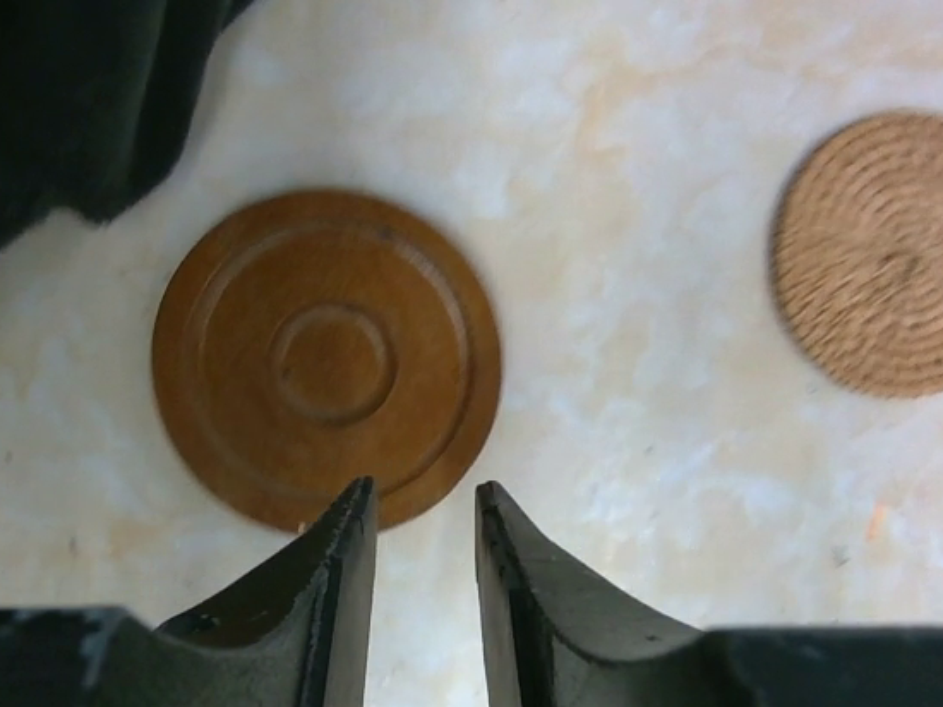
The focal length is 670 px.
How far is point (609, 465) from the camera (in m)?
0.229
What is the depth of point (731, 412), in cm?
23.3
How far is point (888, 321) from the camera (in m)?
0.232
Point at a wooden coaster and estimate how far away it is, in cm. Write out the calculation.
Position in the image: (328, 350)
Endpoints: (153, 366), (499, 352)
Apparent size = √((499 − 153)² + (366 − 352)²) = 346 px
Actual size ≈ 10.9 cm
Distance from the camera = focal length × actual size / apparent size = 670 × 10.9 / 346 = 21.1 cm
